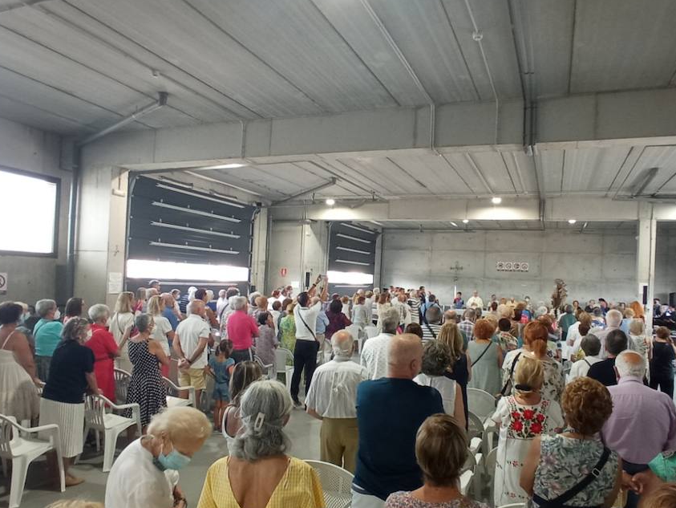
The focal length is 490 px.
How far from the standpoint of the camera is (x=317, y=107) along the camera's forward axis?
24.3 feet

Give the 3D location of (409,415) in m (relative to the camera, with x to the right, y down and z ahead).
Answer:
(0.34, 0.75, 2.21)

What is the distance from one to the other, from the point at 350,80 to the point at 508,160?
460 centimetres

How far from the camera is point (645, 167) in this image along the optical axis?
9.25 meters

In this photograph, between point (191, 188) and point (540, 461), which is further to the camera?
point (191, 188)

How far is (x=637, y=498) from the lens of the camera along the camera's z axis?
9.92ft

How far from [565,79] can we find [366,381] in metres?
5.03

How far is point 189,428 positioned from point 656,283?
20324mm

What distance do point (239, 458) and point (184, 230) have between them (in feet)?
36.3

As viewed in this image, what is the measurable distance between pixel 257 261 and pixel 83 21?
1034cm

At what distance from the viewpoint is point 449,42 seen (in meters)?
5.13

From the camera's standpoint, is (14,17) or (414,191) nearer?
(14,17)

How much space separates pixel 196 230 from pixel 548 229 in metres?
13.6

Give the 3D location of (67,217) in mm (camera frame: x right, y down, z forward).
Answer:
(-4855, -611, 9423)

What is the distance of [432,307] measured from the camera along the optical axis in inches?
271

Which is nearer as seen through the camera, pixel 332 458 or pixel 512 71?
pixel 332 458

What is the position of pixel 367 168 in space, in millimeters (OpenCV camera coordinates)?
(705, -1860, 11068)

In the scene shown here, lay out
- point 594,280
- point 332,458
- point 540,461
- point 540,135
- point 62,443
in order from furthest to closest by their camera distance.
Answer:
point 594,280, point 540,135, point 62,443, point 332,458, point 540,461

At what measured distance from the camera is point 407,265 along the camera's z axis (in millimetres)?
21684

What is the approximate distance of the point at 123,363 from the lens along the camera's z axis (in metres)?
6.57

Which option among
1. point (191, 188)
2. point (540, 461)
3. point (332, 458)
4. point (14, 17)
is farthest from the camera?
point (191, 188)

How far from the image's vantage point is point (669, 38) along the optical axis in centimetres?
464

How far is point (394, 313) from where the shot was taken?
454cm
